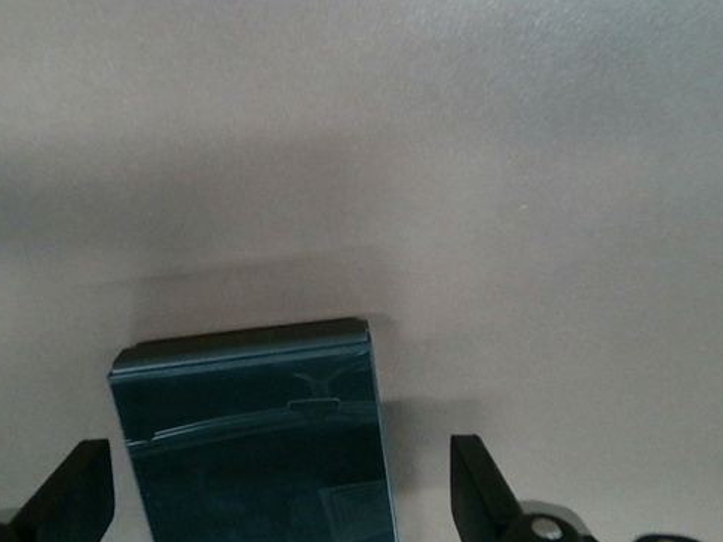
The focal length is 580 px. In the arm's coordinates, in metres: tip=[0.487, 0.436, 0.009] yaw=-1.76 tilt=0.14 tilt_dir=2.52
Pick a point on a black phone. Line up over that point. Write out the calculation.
Black phone: at (257, 459)
Spot straight below the gripper: (281, 447)
Offset right in the image ≈ -0.005 m
Offset up in the image ≈ 0.004 m
Image right, in the arm's axes = (cos(yaw), sin(yaw)) = (cos(-1.76), sin(-1.76)) = (-0.188, -0.982)
Image up, in the arm's axes = (-sin(yaw), cos(yaw)) = (0.982, -0.188)
Move = offset right × image right + offset up × image up = -0.005 × (-0.188, -0.982) + 0.004 × (0.982, -0.188) = (0.005, 0.004) m
Target = tip + move = (0.487, 0.436) + (0.005, 0.004) = (0.492, 0.440) m
Distance to move = √(0.005² + 0.004²) = 0.006 m
Already lined up (within 0.02 m)? 0.006 < 0.02, so yes
